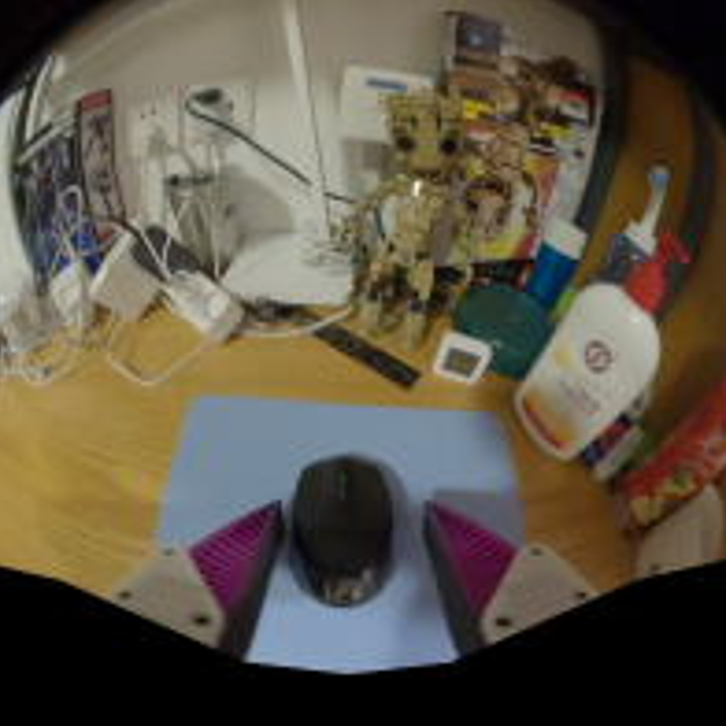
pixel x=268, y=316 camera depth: 0.299 meters
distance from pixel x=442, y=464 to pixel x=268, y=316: 0.204 meters
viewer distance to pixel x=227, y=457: 0.215 meters
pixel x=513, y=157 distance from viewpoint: 0.264 meters
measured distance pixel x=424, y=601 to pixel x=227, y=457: 0.170 meters
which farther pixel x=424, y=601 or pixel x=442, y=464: Pixel x=442, y=464
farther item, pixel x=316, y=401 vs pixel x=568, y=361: Pixel x=316, y=401
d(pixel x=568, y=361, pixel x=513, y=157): 0.227 meters
